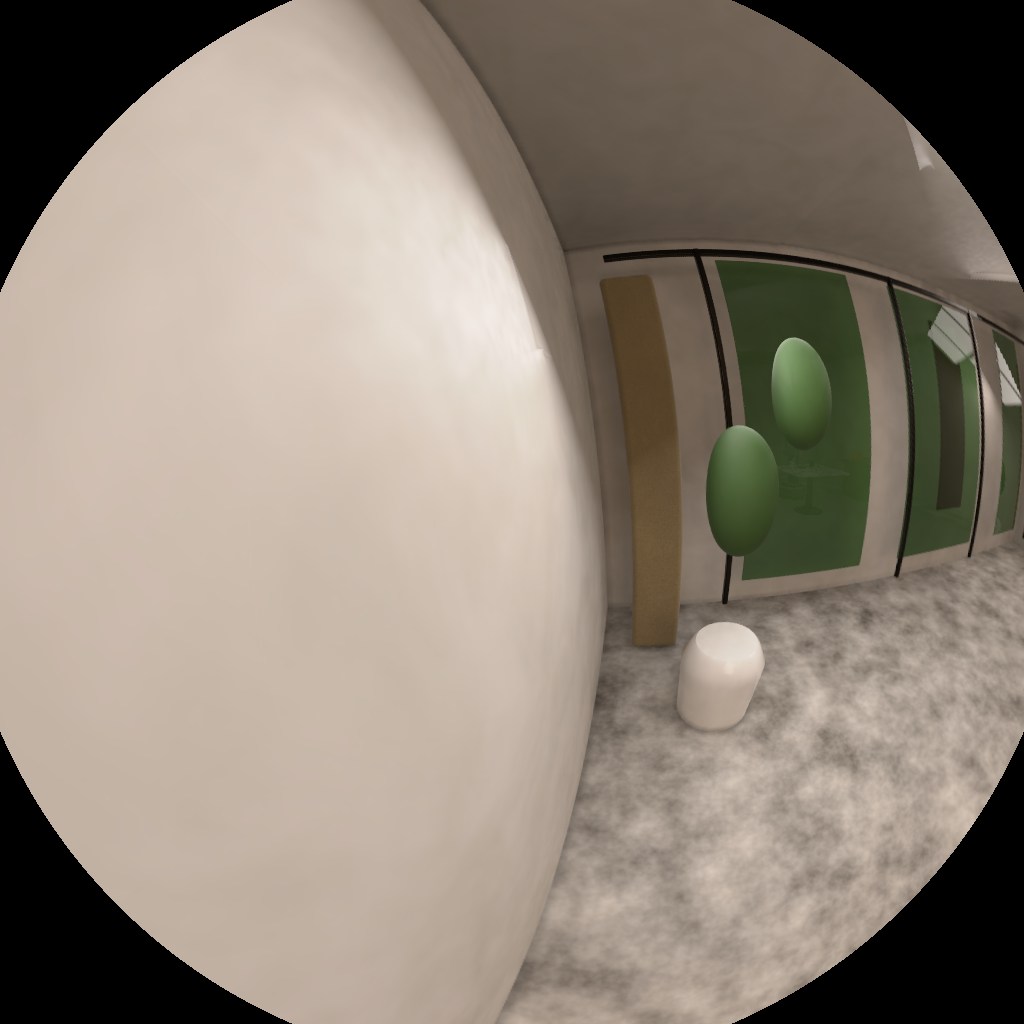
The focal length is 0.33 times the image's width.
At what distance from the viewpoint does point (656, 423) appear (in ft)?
6.080

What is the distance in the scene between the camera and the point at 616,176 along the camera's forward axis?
120.4 cm

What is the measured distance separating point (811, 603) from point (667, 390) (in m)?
2.365

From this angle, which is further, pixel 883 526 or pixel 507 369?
pixel 883 526

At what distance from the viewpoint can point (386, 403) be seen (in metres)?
0.269

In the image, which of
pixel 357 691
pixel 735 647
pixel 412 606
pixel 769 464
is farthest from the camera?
pixel 735 647

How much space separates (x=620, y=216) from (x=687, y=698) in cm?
314.5

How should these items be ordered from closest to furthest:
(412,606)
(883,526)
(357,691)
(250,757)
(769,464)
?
(250,757)
(357,691)
(412,606)
(769,464)
(883,526)

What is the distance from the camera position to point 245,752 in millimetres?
111

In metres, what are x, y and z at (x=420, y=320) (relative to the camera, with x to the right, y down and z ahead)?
(-0.100, -0.210, 0.317)

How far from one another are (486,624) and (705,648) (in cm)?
154.0

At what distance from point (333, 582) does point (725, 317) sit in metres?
3.014

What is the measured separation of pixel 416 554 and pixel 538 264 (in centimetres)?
123.1

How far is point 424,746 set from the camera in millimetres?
271

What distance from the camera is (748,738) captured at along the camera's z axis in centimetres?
121.1

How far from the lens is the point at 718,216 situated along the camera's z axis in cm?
144.0

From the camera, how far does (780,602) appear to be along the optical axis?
227.7cm

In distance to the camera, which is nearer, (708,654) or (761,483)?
(761,483)

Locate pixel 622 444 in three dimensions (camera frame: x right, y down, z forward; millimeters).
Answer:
(882, -539, 2547)

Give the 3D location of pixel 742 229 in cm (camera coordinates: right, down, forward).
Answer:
(182.7, -223.9, 152.4)

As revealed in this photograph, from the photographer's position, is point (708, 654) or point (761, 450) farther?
point (708, 654)

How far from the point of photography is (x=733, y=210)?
1.314 m

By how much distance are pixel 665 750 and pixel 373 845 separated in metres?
1.798
